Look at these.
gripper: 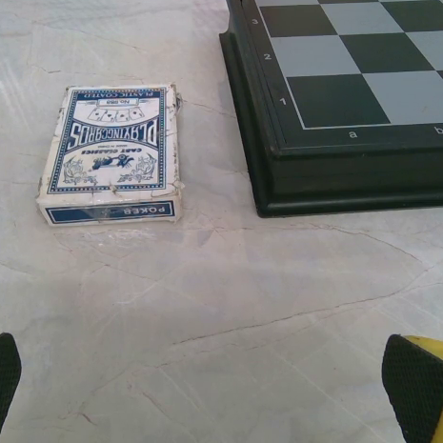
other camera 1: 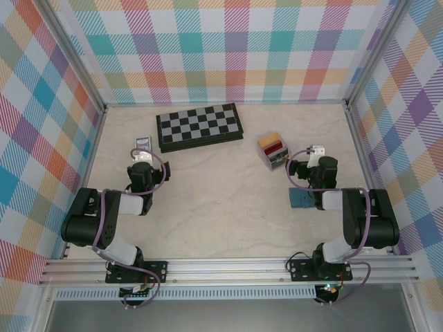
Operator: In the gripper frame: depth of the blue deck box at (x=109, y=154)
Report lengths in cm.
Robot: 19.0 centimetres.
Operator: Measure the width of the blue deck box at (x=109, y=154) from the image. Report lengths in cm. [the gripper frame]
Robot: 6.6 centimetres.
